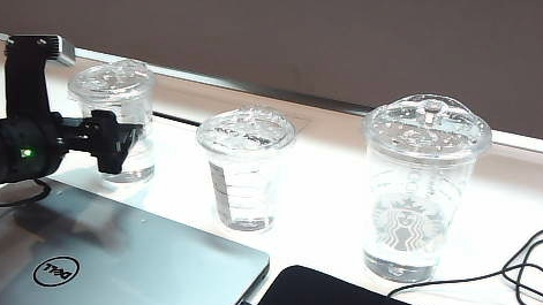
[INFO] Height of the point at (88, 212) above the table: 0.020 m.
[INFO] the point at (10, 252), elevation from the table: 0.019 m.
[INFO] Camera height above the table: 0.331 m.
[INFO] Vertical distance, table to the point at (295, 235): 0.000 m.
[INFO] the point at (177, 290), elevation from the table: 0.019 m.
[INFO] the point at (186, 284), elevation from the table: 0.019 m.
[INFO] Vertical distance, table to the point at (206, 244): 0.020 m.
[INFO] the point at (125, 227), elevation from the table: 0.020 m.
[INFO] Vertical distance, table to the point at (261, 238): 0.000 m.
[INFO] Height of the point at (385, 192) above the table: 0.097 m.
